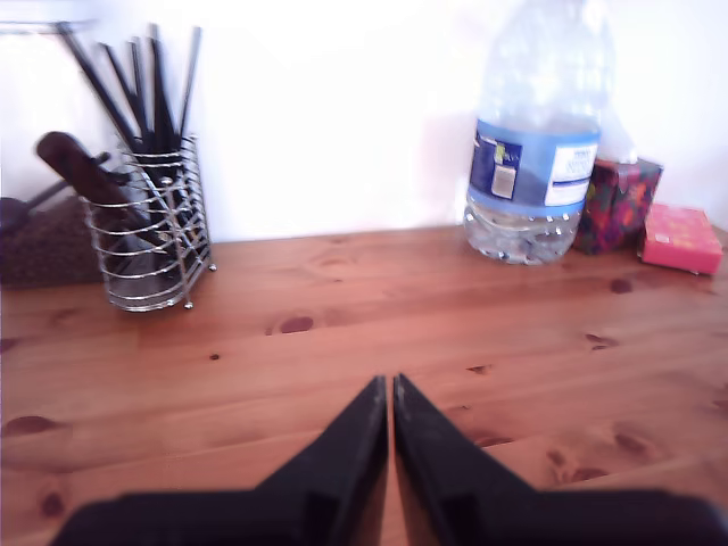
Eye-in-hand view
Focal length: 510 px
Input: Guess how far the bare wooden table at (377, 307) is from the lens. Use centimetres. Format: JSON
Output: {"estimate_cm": 57.6}
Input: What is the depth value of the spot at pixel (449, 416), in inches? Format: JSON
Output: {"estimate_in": 17.1}
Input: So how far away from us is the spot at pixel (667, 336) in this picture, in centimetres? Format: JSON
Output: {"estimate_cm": 55.7}
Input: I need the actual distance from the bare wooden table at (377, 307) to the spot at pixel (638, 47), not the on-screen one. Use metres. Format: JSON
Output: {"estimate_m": 0.496}
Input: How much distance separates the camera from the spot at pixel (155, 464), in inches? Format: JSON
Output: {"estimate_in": 14.8}
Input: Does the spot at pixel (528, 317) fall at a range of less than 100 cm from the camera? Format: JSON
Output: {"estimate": true}
